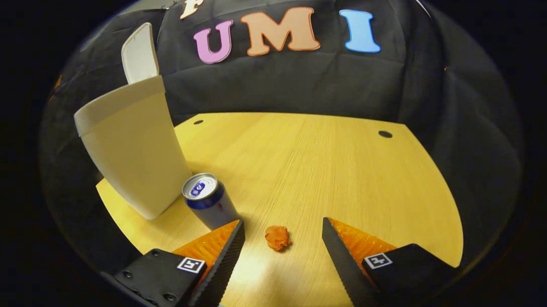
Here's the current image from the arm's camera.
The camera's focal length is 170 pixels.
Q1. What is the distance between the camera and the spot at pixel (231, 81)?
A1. 82.8 centimeters

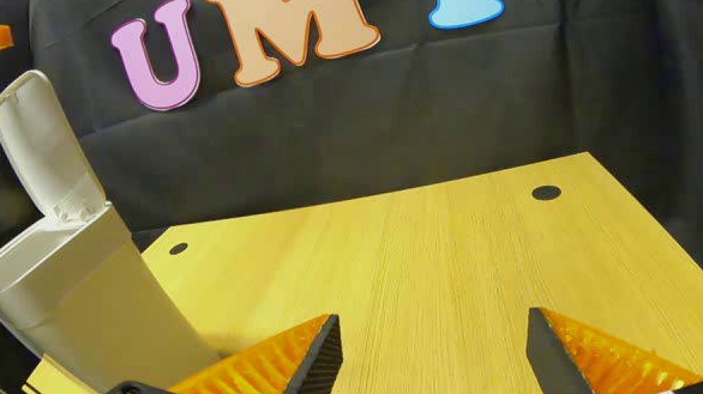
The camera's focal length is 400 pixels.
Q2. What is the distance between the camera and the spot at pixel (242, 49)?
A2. 85.4 centimeters

